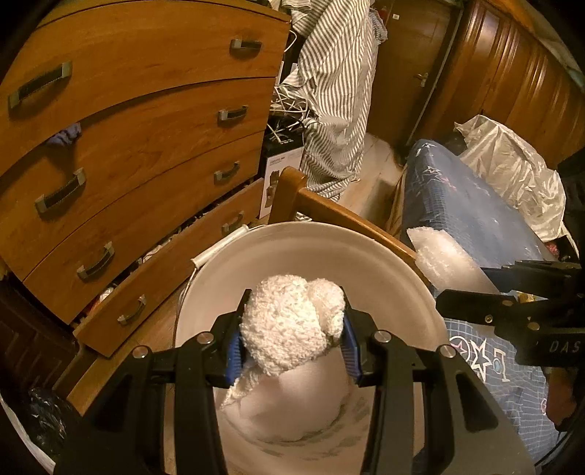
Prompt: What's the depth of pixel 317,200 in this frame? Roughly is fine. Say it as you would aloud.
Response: two hundred eighty-seven millimetres

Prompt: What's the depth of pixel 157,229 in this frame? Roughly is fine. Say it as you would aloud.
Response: four hundred seventy-one millimetres

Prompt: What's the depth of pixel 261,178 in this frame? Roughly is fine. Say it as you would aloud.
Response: seven hundred eighty-four millimetres

